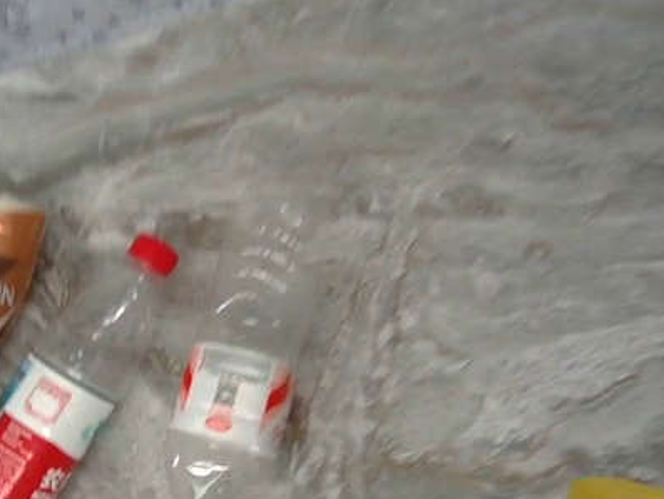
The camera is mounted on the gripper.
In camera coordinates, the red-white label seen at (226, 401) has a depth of 335 millimeters.
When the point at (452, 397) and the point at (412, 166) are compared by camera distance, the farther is the point at (412, 166).
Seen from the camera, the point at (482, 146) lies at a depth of 442 millimeters.
